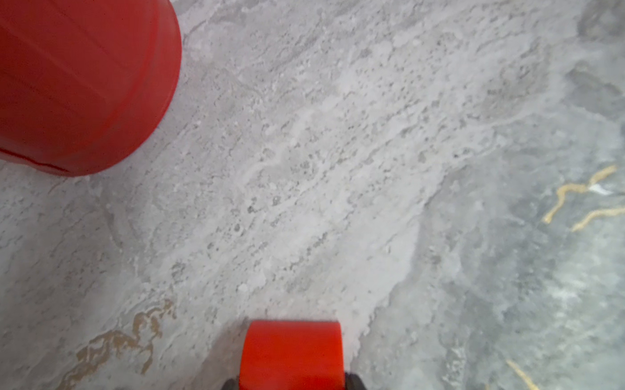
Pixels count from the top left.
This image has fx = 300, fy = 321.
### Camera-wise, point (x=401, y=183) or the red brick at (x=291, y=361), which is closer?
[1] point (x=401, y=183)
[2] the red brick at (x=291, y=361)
[2]

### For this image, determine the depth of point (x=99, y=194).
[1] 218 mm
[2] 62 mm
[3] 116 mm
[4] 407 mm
[3]

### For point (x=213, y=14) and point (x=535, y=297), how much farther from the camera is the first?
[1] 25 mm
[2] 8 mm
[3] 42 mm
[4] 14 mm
[1]

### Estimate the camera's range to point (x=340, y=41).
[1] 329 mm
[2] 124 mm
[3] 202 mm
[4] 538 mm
[2]

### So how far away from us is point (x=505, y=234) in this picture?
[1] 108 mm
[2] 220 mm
[1]

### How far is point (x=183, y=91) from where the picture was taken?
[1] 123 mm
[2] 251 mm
[1]

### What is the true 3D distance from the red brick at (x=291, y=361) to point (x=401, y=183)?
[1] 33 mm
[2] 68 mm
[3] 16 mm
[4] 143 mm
[2]

